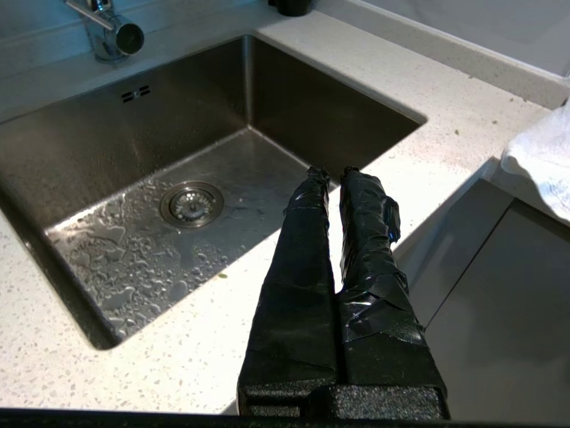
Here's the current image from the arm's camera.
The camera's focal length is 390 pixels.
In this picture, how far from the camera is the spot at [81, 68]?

60.9 cm

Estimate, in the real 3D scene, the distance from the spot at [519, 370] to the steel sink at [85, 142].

84.5 cm

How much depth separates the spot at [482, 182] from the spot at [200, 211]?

14.7 cm

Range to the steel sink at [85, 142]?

62.3 cm

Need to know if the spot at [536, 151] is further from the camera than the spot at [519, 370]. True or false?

false

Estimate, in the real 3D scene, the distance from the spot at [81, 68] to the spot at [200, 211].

29.4 cm

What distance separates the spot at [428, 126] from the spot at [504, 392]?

56.8 cm

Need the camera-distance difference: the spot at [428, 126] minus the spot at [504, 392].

-21.3 cm

